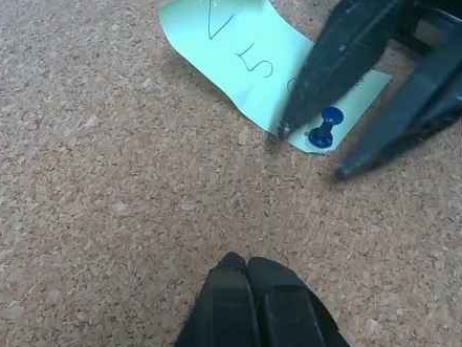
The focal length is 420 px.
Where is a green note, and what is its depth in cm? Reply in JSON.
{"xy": [223, 26], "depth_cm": 14.7}
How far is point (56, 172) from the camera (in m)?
0.121
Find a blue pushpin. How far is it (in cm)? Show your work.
Location: (321, 138)
Opposite edges: (315, 145), (339, 109)
Span in the image = √((339 - 315)² + (145 - 109)²) = 43 px
Actual span ≈ 1.3 cm
Distance from the camera = focal length · actual span / span in the image = 420 · 1.3 / 43 = 12.7 cm
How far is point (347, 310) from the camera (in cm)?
10.3
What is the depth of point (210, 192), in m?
0.120
